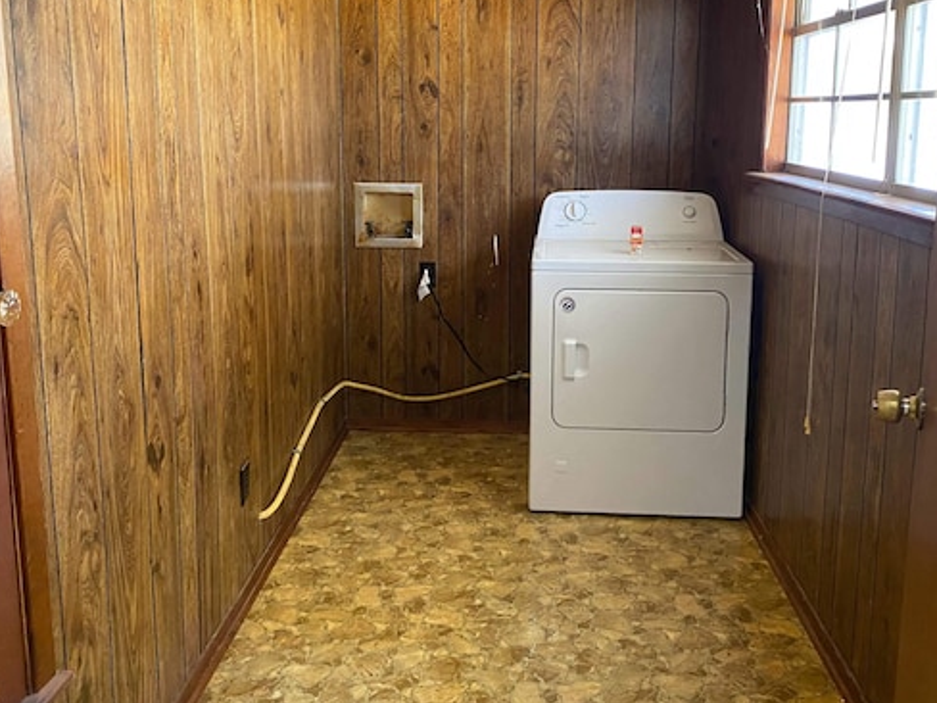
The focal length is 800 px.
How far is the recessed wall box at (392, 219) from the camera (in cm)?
324.2
